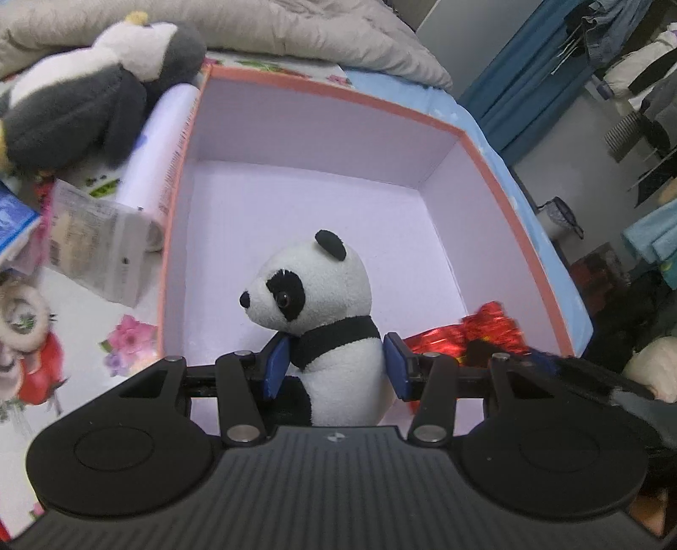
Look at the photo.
Identify whichever of point [287, 25] and point [358, 100] lies farther from the camera. Point [287, 25] is more distant.
Could you check if point [317, 113] is closer to the camera than 20 cm? Nope
How far apart are point [91, 109] and point [172, 122] in real space, point to point? (in cm) No need to be exact. About 9 cm, straight-line.
